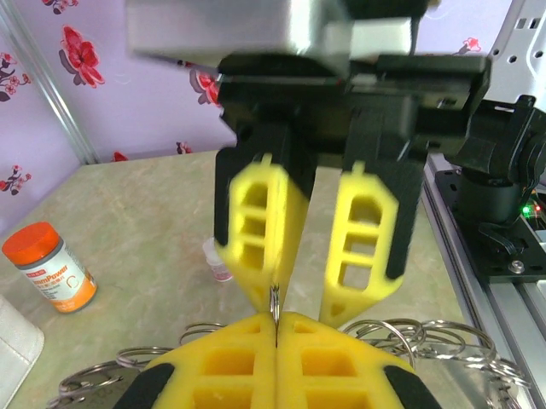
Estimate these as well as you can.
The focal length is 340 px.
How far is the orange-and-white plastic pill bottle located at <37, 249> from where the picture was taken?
Roughly 35.7 centimeters.
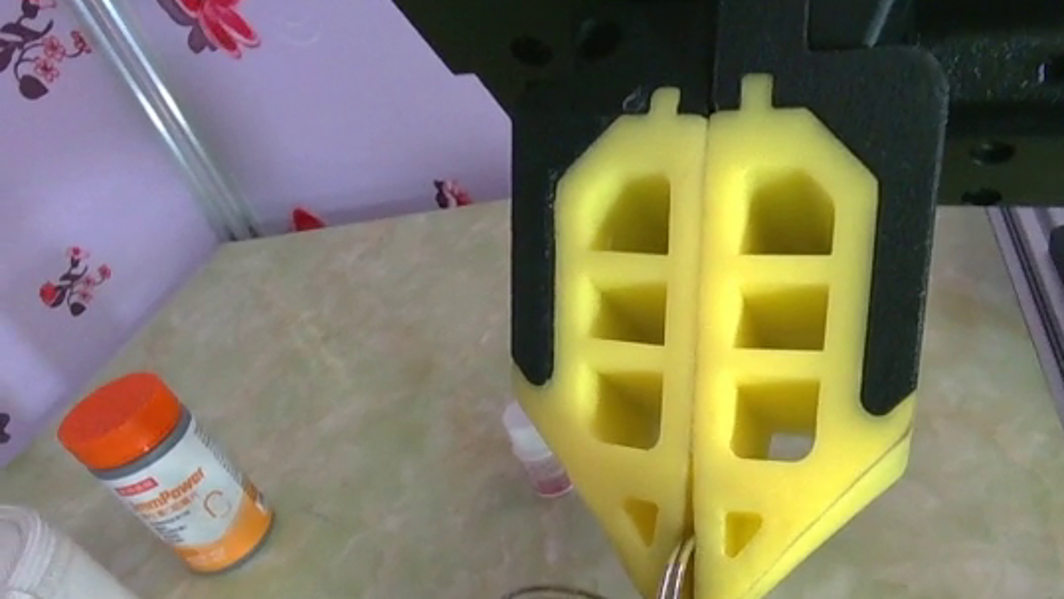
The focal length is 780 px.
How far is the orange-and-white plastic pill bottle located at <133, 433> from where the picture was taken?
Roughly 37.0 centimeters.
